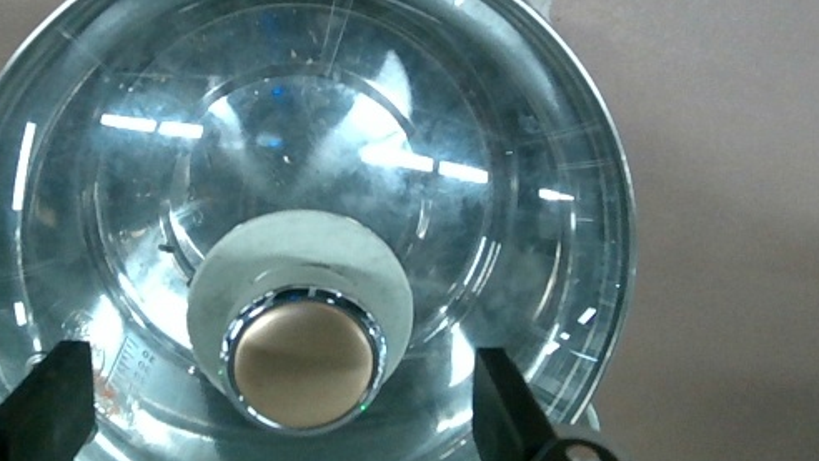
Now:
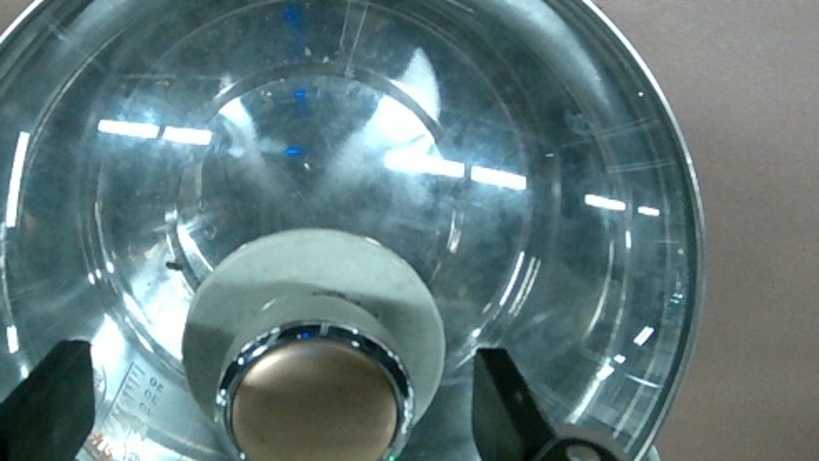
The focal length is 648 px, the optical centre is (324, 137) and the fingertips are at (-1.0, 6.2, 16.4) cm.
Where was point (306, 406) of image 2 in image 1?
[296, 357]
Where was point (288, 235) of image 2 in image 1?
[281, 214]
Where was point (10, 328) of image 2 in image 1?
[18, 304]
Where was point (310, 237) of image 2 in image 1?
[300, 216]
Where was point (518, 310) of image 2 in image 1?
[480, 289]
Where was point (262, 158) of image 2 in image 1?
[248, 151]
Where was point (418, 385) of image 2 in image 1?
[391, 344]
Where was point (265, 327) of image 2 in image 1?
[261, 291]
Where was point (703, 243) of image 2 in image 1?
[632, 229]
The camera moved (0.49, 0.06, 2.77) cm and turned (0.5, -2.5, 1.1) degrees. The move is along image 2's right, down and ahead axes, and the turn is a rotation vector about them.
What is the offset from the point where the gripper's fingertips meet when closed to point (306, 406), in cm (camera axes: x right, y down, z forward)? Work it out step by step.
Same point in image 1: (296, 357)
Lens distortion: small
With the camera's turn undone = (296, 357) rotated by (-0.5, 2.5, -1.1) degrees = (329, 363)
Shift in y = 363 − 406 = -43 px
Pixels from centre = 363 − 137 = 226 px
Depth = (focal length × move down − pixels from centre × move ahead) / shift = (648 × 0.06 − 226 × 2.77) / (-43) = (38.88 − 626.02) / (-43) = -587.14 / (-43) = 13.7 cm
Right of the camera = (x − centre x) × depth / focal length = (306 − 324) × 13.7 / 648 = -0.4 cm
Down from the camera = (y − centre y) × depth / focal length = (406 − 137) × 13.7 / 648 = 5.7 cm
Offset = (right, down, depth) − fingertips = (-0.4, 5.7, 13.7) − (-1.0, 6.2, 16.4) = (0.6, -0.5, -2.7) cm
Is that point where the fingertips would close? maybe
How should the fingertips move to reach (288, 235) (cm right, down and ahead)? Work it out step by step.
Same point in image 1: (281, 214)
Lens distortion: small
With the camera's turn undone = (281, 214) rotated by (-0.5, 2.5, -1.1) degrees = (311, 220)
Shift in x = 311 − 288 = 23 px
Pixels from centre = 311 − 324 = -13 px
Depth = (focal length × move right − pixels from centre × move ahead) / shift = (648 × 0.49 − (-13) × 2.77) / 23 = (317.52 − (-36.01)) / 23 = 353.53 / 23 = 15.4 cm
Right of the camera = (x − centre x) × depth / focal length = (288 − 324) × 15.4 / 648 = -0.9 cm
Down from the camera = (y − centre y) × depth / focal length = (235 − 137) × 15.4 / 648 = 2.3 cm
Offset = (right, down, depth) − fingertips = (-0.9, 2.3, 15.4) − (-1.0, 6.2, 16.4) = (0.1, -3.9, -1.0) cm
Is that point where the fingertips would close? no
